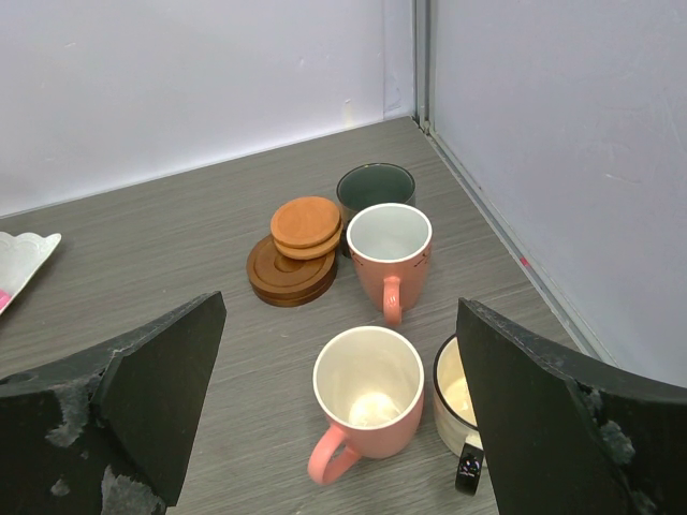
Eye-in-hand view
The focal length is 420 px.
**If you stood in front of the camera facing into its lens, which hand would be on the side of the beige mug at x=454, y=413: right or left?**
left

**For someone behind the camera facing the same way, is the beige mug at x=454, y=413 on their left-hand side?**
no

